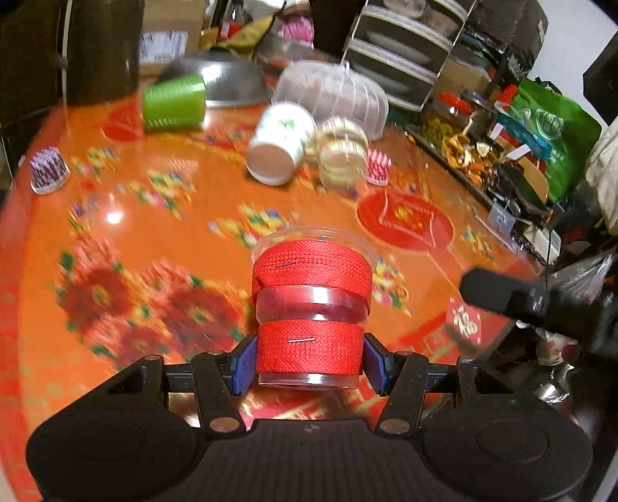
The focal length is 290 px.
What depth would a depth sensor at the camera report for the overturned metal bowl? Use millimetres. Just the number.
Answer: 408
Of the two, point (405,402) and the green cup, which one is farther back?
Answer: green cup
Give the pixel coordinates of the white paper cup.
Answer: (280,143)
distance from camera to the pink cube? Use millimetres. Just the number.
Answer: not in this picture
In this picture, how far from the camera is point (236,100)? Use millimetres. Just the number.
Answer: 428
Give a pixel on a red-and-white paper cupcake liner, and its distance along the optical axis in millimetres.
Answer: (379,166), 358 millimetres
